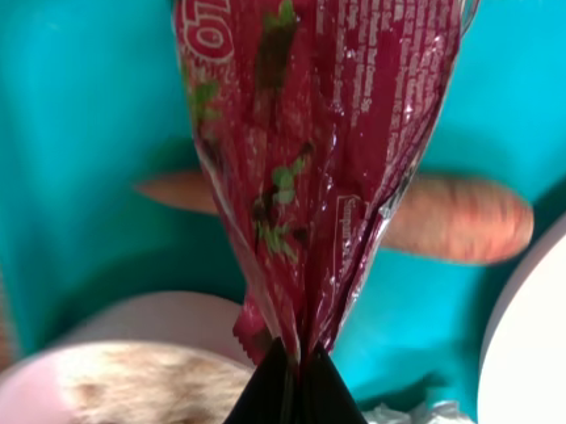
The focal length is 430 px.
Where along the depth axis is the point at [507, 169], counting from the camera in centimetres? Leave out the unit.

14.2

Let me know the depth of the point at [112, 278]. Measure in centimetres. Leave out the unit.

16.7

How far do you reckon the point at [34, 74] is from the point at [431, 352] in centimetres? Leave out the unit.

17.7

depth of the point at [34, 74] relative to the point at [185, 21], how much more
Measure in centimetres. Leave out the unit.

4.7

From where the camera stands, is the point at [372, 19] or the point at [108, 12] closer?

point at [372, 19]

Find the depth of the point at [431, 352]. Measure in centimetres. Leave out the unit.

17.1

